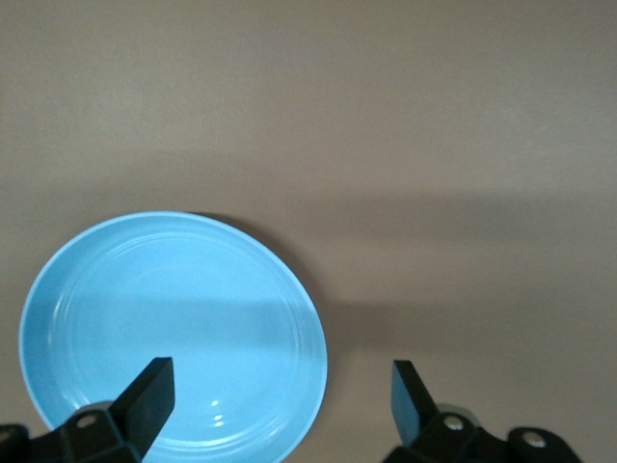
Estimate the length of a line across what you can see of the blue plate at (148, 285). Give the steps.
Physical size ~ 19.6 cm
Opposite edges: (20, 337), (323, 337)
Size in pixels = 323 - 20 = 303 px
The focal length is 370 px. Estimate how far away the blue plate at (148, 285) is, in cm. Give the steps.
Distance from the camera = focal length * physical size / size in pixels = 370 * 19.6 / 303 = 23.9 cm
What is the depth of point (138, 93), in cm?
23.2
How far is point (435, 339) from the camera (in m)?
0.26
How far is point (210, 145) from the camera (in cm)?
23.7
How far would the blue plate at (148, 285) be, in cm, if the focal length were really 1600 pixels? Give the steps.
Distance from the camera = focal length * physical size / size in pixels = 1600 * 19.6 / 303 = 103.5 cm
